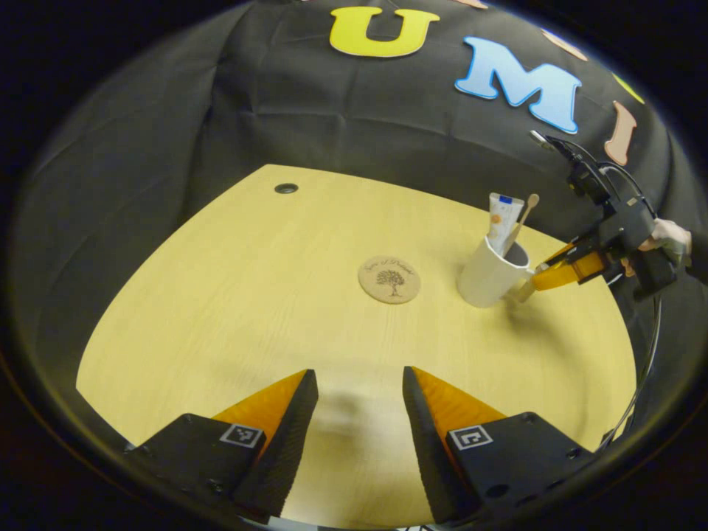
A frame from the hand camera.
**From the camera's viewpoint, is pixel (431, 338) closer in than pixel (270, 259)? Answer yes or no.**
yes

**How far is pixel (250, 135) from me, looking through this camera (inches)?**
The range from the camera to pixel (250, 135) is 27.0 inches.

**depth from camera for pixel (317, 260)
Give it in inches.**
The camera depth at pixel (317, 260) is 15.2 inches.

